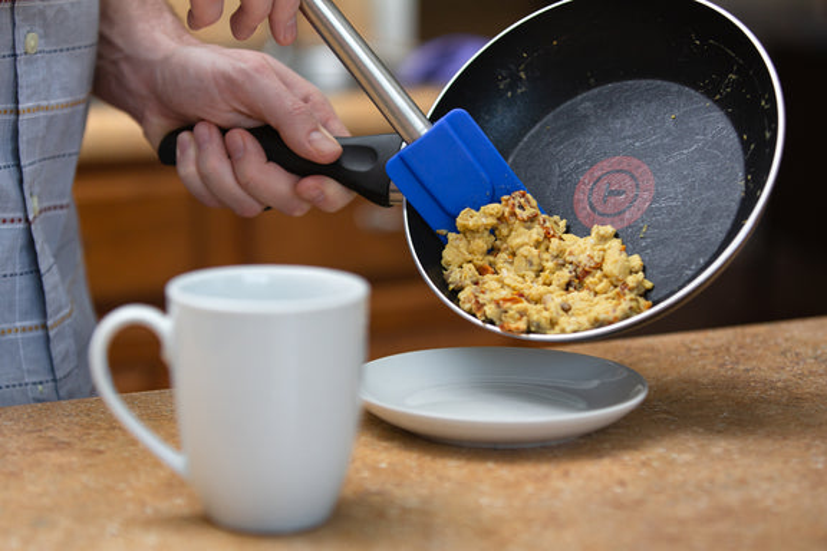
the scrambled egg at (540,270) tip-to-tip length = 12.0 cm
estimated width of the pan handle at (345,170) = 2.4 cm
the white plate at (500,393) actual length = 15.4 cm
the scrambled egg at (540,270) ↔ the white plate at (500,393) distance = 7.8 cm
